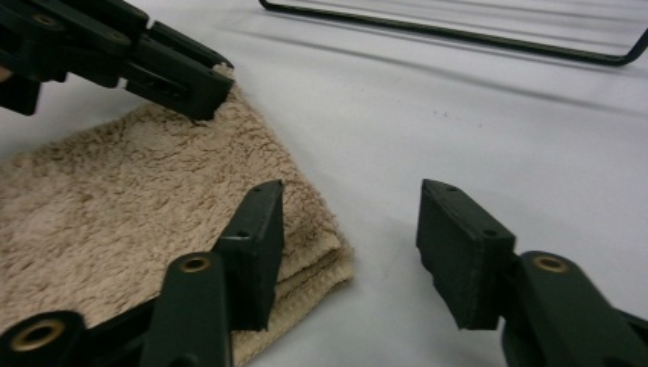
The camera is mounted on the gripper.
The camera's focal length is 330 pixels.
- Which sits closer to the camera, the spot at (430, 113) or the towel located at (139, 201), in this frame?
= towel located at (139, 201)
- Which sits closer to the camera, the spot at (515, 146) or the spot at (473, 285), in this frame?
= spot at (473, 285)
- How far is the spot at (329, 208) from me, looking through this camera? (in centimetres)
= 13.4
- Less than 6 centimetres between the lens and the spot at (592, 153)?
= No
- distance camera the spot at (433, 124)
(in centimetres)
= 14.6
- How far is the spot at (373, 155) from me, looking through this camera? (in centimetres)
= 14.3
